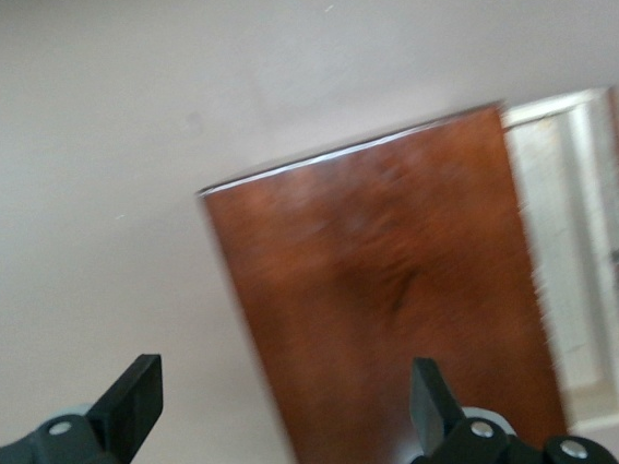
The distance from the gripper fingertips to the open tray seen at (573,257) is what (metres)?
0.402 metres
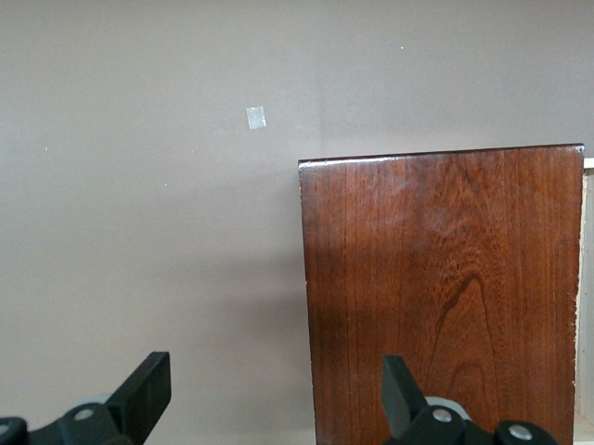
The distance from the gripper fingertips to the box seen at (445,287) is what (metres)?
0.225 metres
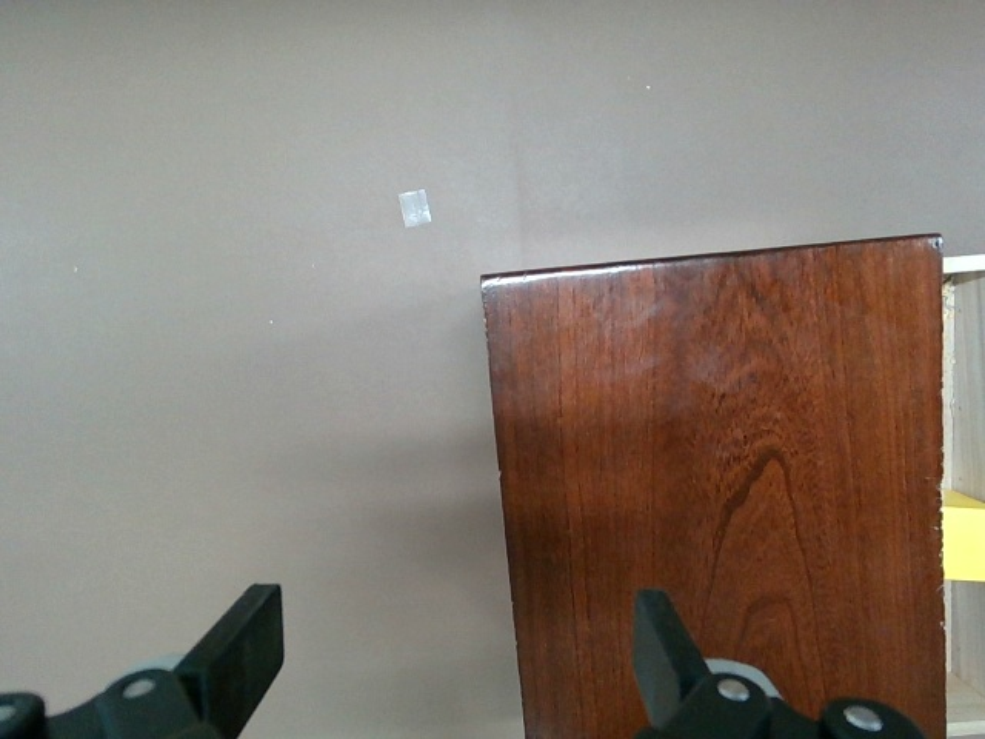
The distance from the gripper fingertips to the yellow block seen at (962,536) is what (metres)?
0.384 metres
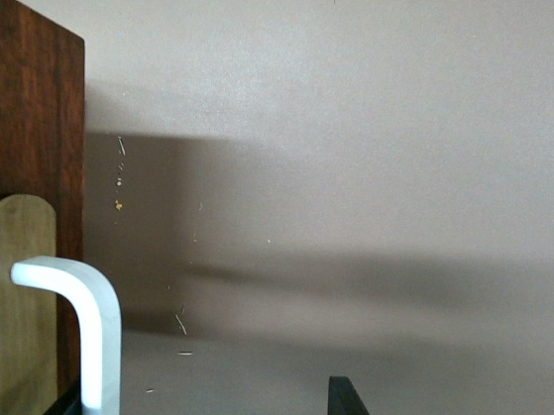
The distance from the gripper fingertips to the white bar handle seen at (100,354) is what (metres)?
0.060 metres
